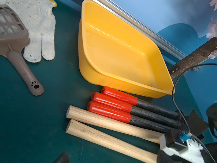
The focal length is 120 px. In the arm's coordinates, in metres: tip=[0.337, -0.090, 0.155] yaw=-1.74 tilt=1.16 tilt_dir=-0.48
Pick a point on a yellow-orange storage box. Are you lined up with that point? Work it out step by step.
Yellow-orange storage box: pixel (110, 80)
Spot straight below the gripper: (63, 162)
Gap right in the image ~ 0.057 m
Gap up in the image ~ 0.151 m
Image right, in the arm's axes = (cos(yaw), sin(yaw)) = (cos(-1.74), sin(-1.74)) = (-0.168, -0.986)
Image up, in the arm's axes = (-sin(yaw), cos(yaw)) = (0.986, -0.168)
Move = gap right * image right + gap up * image up = 0.057 * (-0.168, -0.986) + 0.151 * (0.986, -0.168) = (0.139, -0.082) m
Target = tip + move = (0.337, -0.090) + (0.139, -0.082) = (0.476, -0.172) m
Distance to move = sqrt(0.139**2 + (-0.082)**2) = 0.161 m
Lined up (within 0.02 m)? 0.161 >= 0.02, so no
